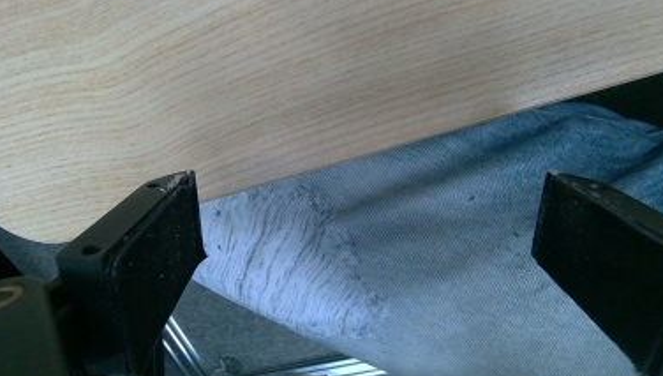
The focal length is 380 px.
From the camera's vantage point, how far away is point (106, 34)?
9.9 centimetres

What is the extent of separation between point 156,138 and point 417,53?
7.7cm

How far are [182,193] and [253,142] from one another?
3.1 centimetres

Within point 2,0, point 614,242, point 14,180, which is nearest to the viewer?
point 614,242

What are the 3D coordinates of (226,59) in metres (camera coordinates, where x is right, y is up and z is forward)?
(-0.028, 0.034, 0.100)

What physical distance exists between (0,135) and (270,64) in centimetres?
8.8

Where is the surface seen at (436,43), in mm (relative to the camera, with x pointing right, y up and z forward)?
(26, 36, 94)

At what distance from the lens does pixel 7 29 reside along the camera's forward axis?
0.10m

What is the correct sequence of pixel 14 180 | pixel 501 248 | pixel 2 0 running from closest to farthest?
1. pixel 2 0
2. pixel 14 180
3. pixel 501 248

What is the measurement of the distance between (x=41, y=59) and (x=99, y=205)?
4.6 centimetres

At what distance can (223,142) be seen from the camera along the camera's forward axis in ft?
0.36

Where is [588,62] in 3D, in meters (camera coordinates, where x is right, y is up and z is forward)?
(0.063, 0.031, 0.094)

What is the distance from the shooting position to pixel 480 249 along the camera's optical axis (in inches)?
6.26

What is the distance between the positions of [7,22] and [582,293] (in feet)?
0.51

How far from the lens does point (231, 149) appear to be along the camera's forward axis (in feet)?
0.36

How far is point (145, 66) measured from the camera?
0.335 feet

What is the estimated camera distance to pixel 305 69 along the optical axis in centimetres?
10.0

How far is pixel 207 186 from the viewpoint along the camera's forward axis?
11.7 cm

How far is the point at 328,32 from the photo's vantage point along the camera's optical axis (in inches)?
3.75

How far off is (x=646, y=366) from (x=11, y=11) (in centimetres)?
16.3

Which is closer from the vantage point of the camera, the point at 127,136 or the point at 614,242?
the point at 614,242

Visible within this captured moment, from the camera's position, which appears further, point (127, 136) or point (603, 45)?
point (127, 136)

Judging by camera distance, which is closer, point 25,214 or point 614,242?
point 614,242
